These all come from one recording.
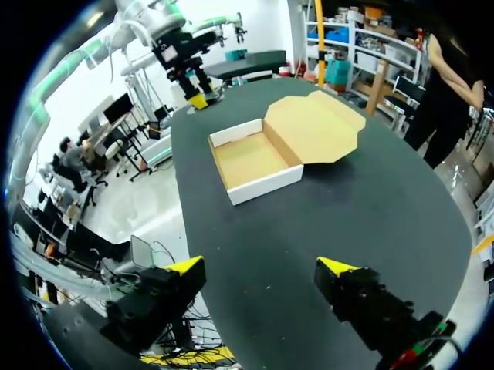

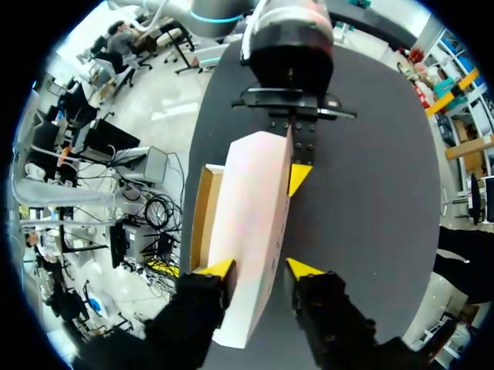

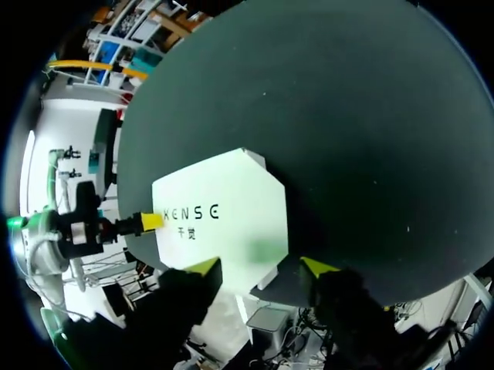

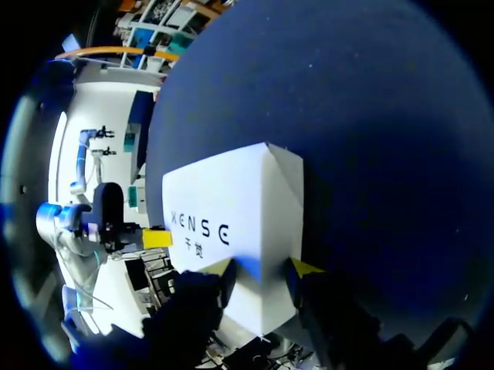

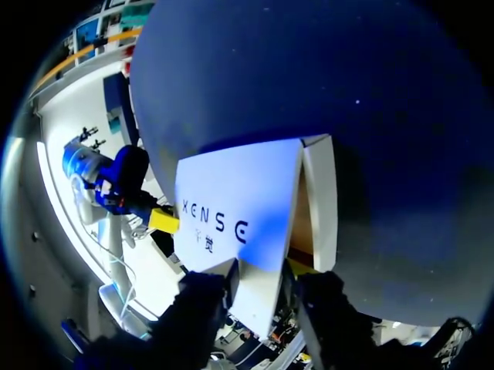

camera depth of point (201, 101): 17.3 centimetres
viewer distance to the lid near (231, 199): 13.1 centimetres
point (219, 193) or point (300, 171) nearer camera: point (300, 171)
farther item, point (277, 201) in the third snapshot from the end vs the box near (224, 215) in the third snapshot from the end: the box near (224, 215) in the third snapshot from the end
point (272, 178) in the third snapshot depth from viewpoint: 14.0 centimetres
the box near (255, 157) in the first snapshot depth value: 36.1 centimetres
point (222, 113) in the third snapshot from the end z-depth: 21.0 centimetres
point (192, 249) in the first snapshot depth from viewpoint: 26.1 centimetres
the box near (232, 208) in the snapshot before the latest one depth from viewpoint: 10.8 centimetres
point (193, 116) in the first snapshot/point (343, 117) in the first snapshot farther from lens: point (193, 116) in the first snapshot
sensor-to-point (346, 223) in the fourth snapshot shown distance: 9.5 centimetres
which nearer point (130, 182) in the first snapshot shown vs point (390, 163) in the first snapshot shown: point (390, 163) in the first snapshot shown
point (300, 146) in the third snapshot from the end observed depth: 16.3 centimetres
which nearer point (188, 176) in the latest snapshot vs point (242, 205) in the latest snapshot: point (242, 205) in the latest snapshot
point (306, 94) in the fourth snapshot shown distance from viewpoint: 10.7 centimetres
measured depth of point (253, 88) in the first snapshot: 65.7 centimetres
